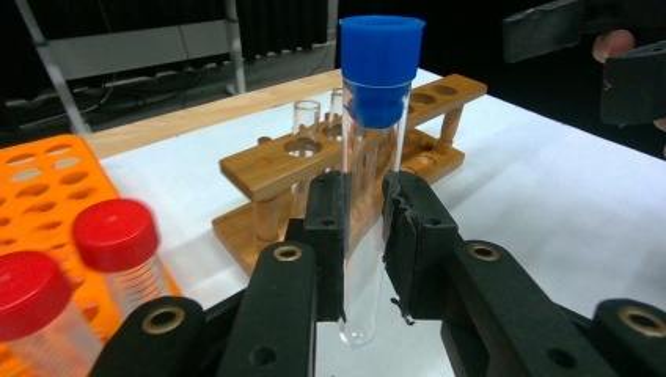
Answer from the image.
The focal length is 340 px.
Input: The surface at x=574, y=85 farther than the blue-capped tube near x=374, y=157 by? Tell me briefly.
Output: Just about 719 mm.
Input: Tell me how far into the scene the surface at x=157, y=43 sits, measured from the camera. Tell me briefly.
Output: Roughly 1468 mm from the viewpoint.
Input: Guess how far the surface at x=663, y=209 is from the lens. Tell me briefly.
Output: 314 mm, roughly.
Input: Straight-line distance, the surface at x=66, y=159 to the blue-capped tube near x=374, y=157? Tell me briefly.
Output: 268 mm or so.
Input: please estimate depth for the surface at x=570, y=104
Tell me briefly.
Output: It's roughly 805 mm from the lens.
